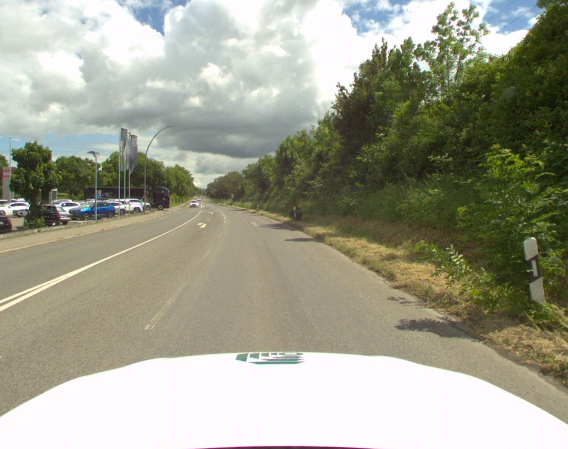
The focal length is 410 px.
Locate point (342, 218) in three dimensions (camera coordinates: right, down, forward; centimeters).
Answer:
(268, -32, 1931)

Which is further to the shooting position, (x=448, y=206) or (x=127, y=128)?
(x=127, y=128)

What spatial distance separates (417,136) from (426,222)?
4.23 metres

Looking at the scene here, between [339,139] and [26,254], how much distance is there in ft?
66.7

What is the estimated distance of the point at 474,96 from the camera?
1171 cm

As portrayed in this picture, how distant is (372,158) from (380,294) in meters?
14.1

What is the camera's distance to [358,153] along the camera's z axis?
23081 millimetres

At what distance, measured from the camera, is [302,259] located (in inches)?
405

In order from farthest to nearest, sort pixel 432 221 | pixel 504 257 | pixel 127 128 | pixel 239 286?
pixel 127 128 > pixel 432 221 > pixel 239 286 > pixel 504 257

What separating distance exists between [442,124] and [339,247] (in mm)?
4909

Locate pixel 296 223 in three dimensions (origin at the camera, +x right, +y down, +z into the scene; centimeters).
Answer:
(64, -8, 2242)

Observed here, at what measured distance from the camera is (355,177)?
19785 mm

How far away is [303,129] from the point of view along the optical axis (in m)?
42.4

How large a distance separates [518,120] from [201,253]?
8.38 meters

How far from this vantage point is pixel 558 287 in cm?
536

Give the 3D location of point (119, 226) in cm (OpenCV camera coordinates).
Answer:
(-1053, 12, 2587)

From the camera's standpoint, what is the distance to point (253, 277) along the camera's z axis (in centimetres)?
801

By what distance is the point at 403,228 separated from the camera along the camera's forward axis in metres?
12.0

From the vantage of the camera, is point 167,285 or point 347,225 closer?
point 167,285

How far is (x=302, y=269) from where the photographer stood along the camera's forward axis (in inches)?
352

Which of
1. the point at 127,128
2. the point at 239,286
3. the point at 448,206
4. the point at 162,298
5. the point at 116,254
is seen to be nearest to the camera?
the point at 162,298

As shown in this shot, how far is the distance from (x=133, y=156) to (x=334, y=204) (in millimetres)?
31744
